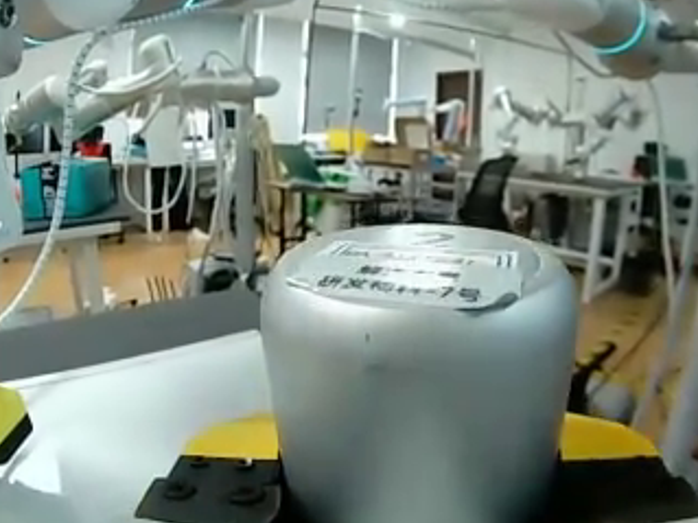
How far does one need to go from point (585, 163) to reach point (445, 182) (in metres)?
1.70

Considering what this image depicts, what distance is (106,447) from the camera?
29.3cm

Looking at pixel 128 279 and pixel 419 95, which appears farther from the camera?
pixel 419 95

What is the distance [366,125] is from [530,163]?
207.7 cm

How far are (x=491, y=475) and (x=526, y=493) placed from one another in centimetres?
1.1

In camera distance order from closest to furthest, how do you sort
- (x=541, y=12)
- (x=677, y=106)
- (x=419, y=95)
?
(x=541, y=12) < (x=677, y=106) < (x=419, y=95)

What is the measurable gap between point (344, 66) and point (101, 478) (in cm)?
501.0

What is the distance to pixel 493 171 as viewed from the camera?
6.994ft

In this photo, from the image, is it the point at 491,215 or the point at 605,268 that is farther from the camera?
the point at 605,268

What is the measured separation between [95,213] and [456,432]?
1.47 meters

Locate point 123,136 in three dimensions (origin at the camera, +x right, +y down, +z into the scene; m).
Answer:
(-2.247, -1.141, 4.044)

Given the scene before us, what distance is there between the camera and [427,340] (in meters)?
0.06

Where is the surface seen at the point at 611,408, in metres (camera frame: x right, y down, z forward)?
(0.663, 0.402, 1.027)

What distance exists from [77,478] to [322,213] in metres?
3.92

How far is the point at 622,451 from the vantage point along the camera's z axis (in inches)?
2.96

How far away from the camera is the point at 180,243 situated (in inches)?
156.49

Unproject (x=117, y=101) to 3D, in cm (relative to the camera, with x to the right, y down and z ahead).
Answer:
(-72.4, -45.7, 122.6)

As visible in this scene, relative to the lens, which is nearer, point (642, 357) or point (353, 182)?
point (642, 357)

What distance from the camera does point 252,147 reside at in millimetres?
2101

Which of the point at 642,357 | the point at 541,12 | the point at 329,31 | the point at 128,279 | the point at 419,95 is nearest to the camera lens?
the point at 541,12

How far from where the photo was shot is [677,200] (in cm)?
369.5

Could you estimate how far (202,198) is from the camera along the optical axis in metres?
4.14

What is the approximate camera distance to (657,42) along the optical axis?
22.37 inches
